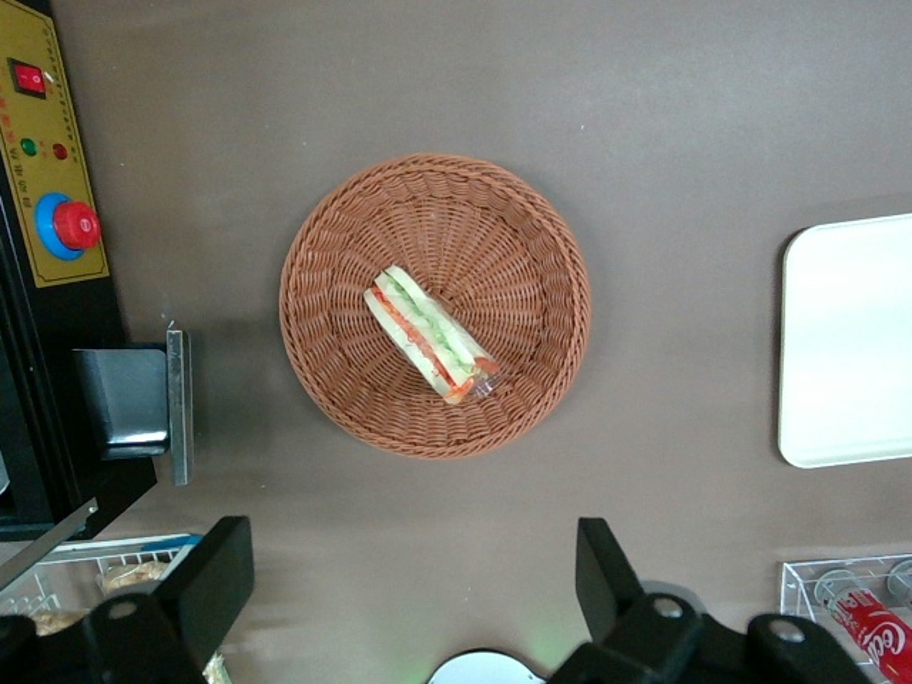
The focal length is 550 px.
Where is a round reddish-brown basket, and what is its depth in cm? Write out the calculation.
Position in the image: (328, 214)
Edges: (280, 307), (590, 307)
Size in pixels = 590 - 280 = 310 px
Real size ≈ 29.2 cm
Distance = focal length * real size / size in pixels = 550 * 29.2 / 310 = 51.8 cm
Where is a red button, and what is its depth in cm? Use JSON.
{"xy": [57, 214], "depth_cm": 47.8}
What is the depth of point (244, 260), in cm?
56.6
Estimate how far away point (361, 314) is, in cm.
56.5
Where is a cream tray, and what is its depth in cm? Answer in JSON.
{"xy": [857, 342], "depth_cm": 57.3}
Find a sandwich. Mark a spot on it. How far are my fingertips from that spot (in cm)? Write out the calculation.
Where the fingertips would meet: at (418, 526), depth ≈ 16.3 cm
Sandwich: at (429, 337), depth ≈ 49.0 cm
Ahead = object depth - fingertip depth = 49.0 - 16.3 = 32.7 cm
Right of the fingertips ≈ -1.5 cm
Down from the fingertips ≈ -6.3 cm
Total distance = sqrt(ahead^2 + right^2 + down^2) = sqrt(32.7^2 + (-1.5)^2 + (-6.3)^2) = 33.3 cm
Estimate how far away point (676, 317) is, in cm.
57.3
